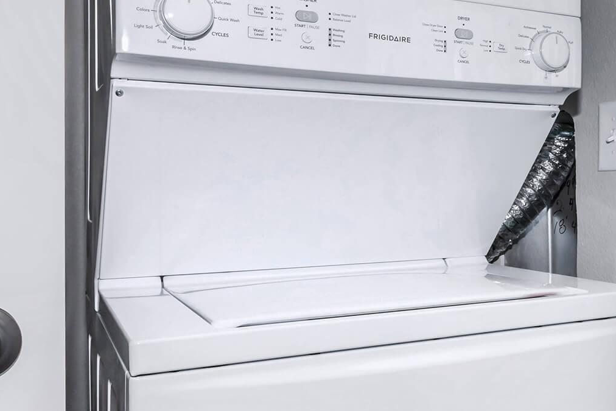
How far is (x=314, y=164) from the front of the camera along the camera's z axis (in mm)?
1180

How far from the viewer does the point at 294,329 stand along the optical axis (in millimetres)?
871

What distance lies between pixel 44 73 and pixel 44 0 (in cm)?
7

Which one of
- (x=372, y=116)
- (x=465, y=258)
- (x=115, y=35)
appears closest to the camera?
(x=115, y=35)

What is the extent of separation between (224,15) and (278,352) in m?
0.46

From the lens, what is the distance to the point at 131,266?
115 centimetres

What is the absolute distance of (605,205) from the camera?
126 cm

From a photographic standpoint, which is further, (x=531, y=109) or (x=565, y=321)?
(x=531, y=109)

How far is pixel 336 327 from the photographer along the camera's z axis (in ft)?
2.92

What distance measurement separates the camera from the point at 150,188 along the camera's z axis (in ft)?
3.65

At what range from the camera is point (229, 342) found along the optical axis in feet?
2.75

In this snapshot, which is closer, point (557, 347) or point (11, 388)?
point (11, 388)

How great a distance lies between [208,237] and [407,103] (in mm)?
390

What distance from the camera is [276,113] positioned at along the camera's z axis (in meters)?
1.11

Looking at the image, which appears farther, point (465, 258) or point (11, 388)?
point (465, 258)

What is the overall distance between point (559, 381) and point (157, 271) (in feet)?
2.14

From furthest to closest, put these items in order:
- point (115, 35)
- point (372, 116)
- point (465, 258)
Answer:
point (465, 258) → point (372, 116) → point (115, 35)

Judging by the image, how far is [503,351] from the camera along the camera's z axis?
96 centimetres

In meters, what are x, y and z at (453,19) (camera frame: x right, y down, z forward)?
(0.24, -0.30, 1.11)

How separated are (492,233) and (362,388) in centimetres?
61

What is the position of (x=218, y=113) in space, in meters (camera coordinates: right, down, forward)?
(-0.13, -0.13, 1.08)

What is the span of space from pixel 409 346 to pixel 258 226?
376mm

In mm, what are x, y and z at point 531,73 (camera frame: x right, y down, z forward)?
(380, -222, 1154)
